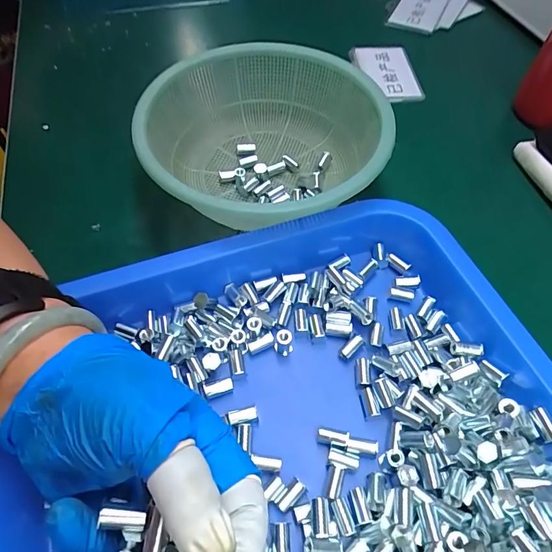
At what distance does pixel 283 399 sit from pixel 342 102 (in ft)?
0.843

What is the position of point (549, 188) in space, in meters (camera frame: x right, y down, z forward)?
(0.223, -0.072, 0.342)

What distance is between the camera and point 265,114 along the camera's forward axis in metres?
0.406

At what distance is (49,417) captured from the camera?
16.1 centimetres

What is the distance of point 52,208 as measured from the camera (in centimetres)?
89.5

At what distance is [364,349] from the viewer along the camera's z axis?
265 mm

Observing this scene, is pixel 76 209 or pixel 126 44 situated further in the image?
pixel 76 209

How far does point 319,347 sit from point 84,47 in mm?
460

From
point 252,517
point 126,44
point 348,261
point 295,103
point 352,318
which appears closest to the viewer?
point 252,517

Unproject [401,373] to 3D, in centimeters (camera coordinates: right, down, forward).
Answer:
(7.4, 5.7, 24.6)

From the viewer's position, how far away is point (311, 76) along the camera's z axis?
374mm

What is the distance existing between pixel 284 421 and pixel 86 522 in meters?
0.121

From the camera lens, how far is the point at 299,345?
27.0 centimetres

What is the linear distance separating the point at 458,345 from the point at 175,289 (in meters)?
0.180

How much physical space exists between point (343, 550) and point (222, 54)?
35.9cm

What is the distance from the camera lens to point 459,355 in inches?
9.87

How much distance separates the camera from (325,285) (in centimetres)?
28.7

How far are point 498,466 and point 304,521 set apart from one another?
0.331 ft

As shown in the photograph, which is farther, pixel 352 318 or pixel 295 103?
pixel 295 103

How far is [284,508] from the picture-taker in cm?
21.0

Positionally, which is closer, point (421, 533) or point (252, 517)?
point (252, 517)

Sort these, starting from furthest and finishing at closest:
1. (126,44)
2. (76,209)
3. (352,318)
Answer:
(76,209)
(126,44)
(352,318)

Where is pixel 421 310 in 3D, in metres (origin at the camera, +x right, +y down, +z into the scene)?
(0.096, 0.023, 0.278)
